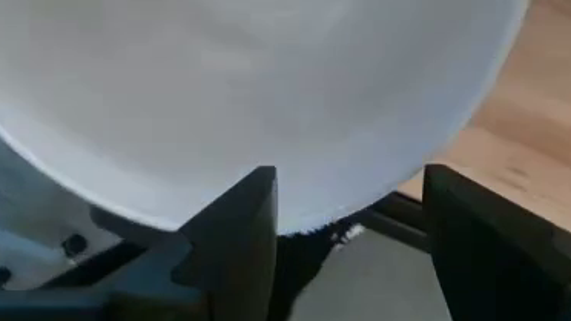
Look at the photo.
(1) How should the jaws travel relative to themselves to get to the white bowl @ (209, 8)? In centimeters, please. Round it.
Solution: 5 cm to the left, 2 cm up, 9 cm forward
